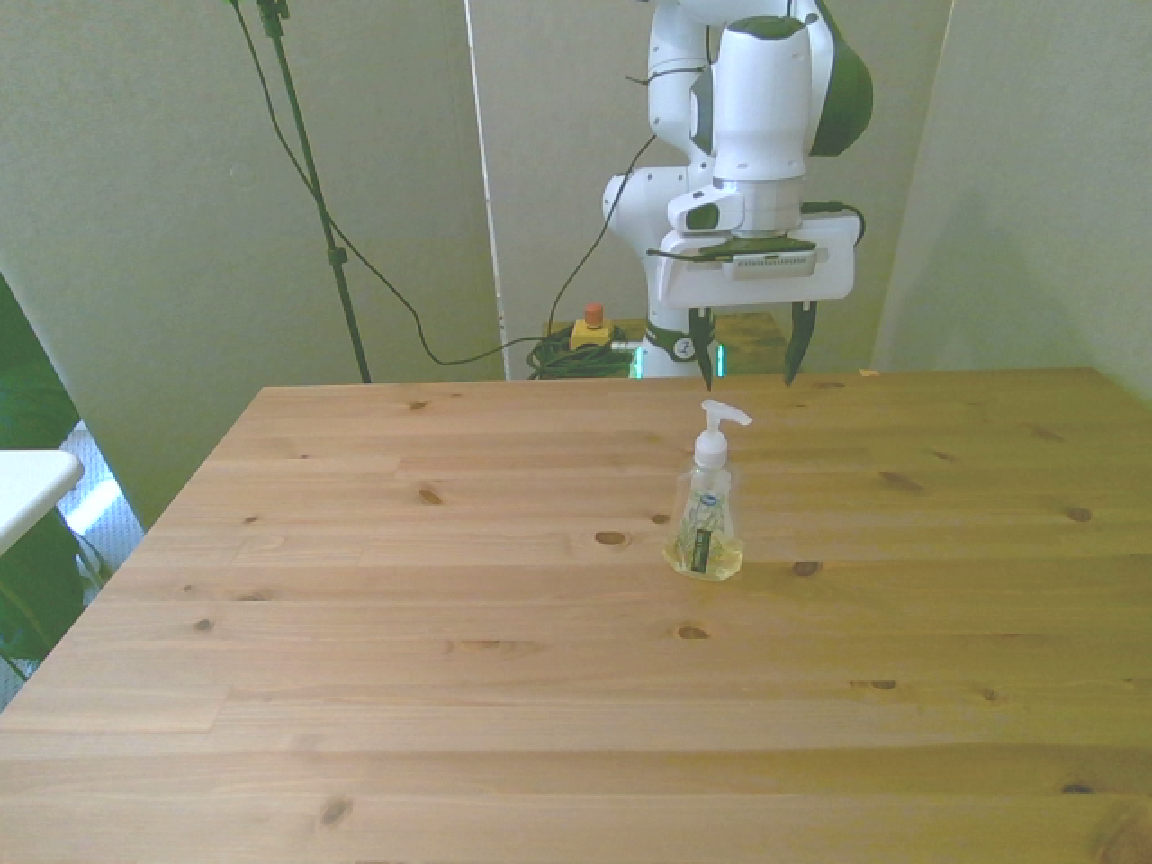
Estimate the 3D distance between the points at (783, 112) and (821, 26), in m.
0.204
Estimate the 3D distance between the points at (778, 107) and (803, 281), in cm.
17.1
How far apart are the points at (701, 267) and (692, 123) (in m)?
0.144
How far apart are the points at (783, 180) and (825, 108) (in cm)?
10.7
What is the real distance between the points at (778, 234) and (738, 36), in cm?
17.5
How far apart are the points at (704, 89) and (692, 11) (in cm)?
22.2
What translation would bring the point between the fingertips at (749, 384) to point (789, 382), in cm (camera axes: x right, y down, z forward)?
4.0, -0.1, -1.3
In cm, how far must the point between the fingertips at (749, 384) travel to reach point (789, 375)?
4.3
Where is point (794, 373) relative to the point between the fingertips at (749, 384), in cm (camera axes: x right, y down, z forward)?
4.4, -1.0, -1.8
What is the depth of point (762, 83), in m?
0.609
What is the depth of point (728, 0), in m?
0.800
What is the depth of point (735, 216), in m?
0.664
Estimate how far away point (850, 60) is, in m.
0.691
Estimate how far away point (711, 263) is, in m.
0.708
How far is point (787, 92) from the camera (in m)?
0.612
